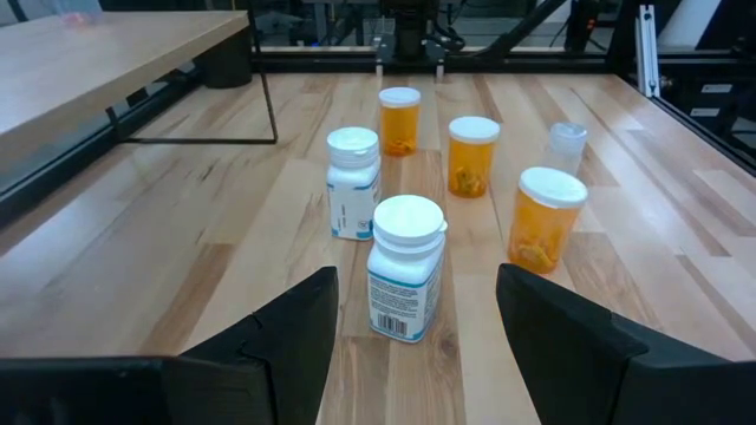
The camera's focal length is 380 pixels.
If the photo were rotated 90 degrees clockwise, would the white bottle at x=405, y=260 appear below or above the white cap at x=552, y=188?
(1) below
(2) above
2
If the image's left-right axis were kept as is, which side of the white cap at x=552, y=188 would the white bottle at x=405, y=260 be on: right or left?
(1) left
(2) right
1
If this photo were rotated 180 degrees, which would then sit nearer the top edge, the white cap at x=552, y=188 or the white bottle at x=405, y=260?
(1) the white bottle
(2) the white cap
1
